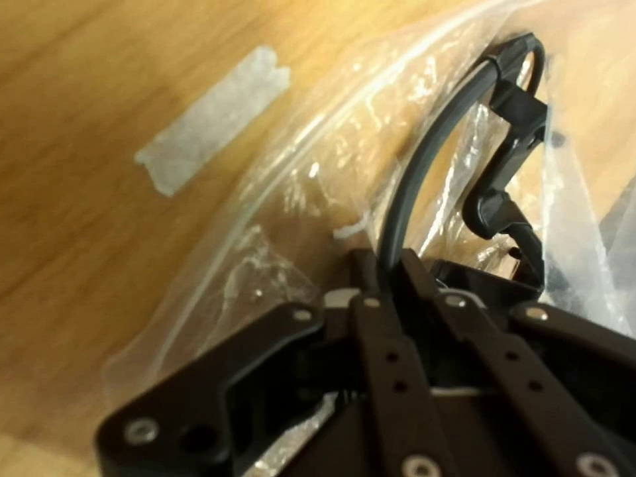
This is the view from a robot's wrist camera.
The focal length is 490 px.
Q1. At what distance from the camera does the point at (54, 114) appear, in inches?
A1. 3 inches.

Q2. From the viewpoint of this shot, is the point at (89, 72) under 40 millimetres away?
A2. Nope.

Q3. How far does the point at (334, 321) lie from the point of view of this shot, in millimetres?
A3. 124 millimetres.

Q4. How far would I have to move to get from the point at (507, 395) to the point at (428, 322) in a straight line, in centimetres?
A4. 5 centimetres.

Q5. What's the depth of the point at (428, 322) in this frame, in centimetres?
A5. 13 centimetres.

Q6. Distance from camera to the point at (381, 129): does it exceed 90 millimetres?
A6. Yep.

